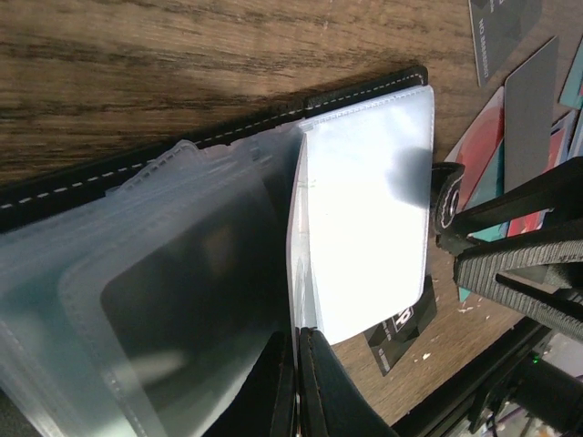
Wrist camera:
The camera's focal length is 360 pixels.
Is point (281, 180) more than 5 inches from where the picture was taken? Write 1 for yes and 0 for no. 0
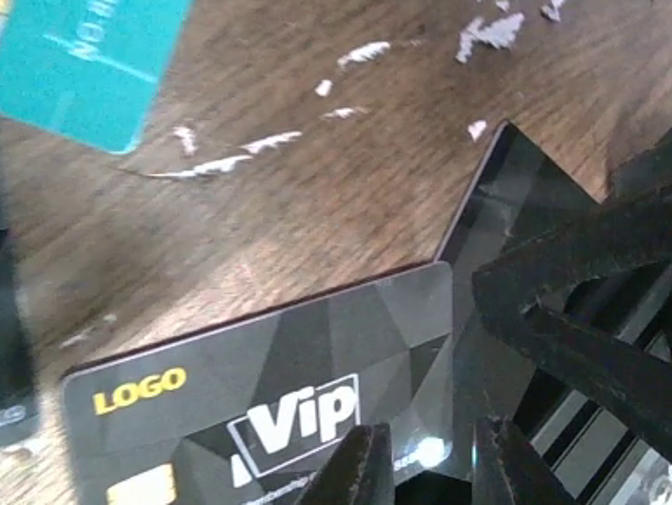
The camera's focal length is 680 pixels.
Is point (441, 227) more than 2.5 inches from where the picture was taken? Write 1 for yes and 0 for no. 1
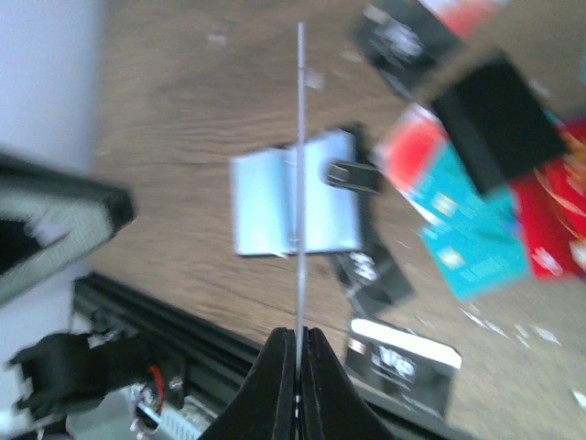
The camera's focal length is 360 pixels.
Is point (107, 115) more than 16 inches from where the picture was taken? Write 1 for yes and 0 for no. 1
